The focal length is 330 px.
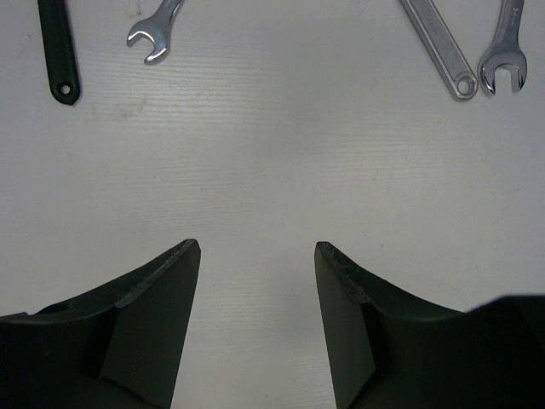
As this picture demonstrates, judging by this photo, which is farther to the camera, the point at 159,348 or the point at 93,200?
the point at 93,200

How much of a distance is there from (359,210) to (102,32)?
28.4 cm

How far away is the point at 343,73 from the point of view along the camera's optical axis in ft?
1.024

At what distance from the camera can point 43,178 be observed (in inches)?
11.64

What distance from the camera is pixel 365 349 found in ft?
0.249

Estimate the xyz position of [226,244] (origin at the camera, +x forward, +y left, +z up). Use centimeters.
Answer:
(31.6, 4.1, -3.3)

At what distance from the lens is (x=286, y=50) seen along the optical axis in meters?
0.306

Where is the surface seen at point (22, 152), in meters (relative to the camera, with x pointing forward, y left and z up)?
(0.292, 0.219, 0.051)

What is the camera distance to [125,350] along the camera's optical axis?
0.076 meters

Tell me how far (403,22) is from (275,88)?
0.138 metres

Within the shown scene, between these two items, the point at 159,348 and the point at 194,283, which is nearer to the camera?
the point at 159,348

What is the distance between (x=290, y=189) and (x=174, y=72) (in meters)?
0.150

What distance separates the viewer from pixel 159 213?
308mm

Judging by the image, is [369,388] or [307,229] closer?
[369,388]

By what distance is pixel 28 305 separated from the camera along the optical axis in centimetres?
30.4

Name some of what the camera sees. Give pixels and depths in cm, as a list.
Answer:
- dark tool handle (61, 52): 28.2 cm
- small open-end wrench (157, 34): 29.3 cm

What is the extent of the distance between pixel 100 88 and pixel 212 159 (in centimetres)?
11.6

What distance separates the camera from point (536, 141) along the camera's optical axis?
1.104ft
